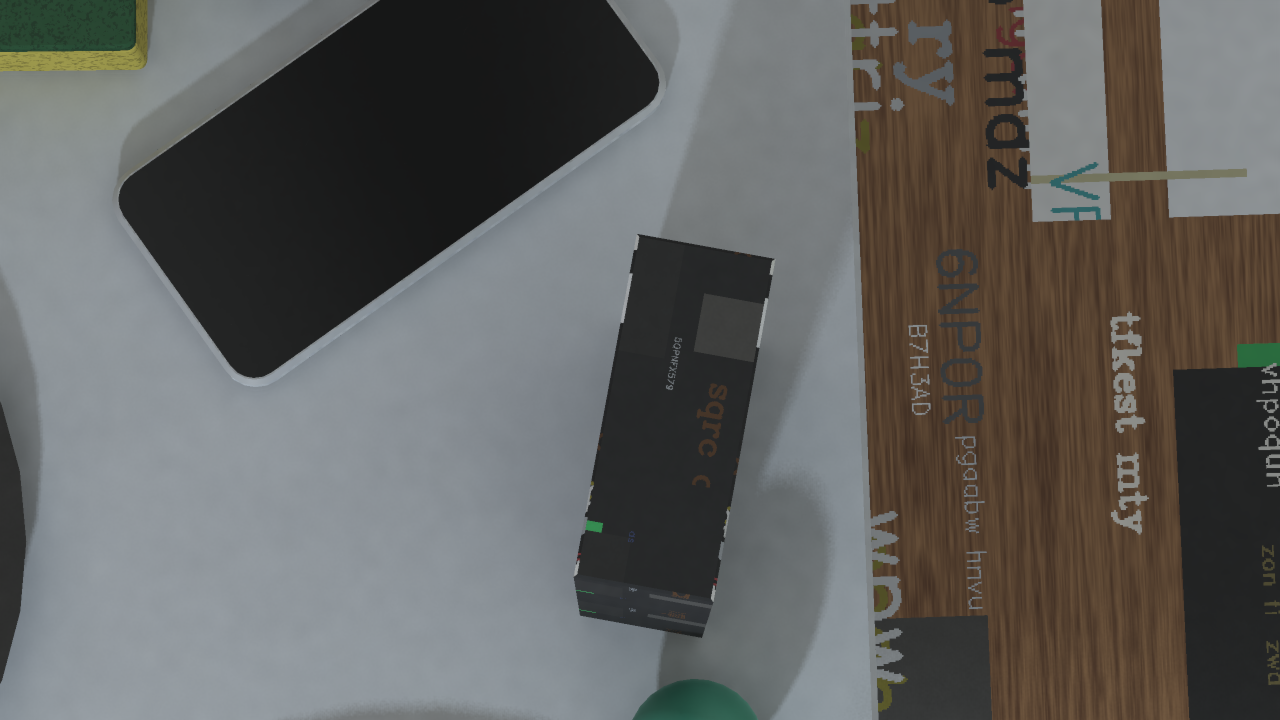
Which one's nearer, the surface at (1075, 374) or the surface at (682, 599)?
surface at (682, 599)
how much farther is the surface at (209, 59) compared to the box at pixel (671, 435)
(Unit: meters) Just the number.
0.19
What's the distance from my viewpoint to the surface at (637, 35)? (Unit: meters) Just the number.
1.39
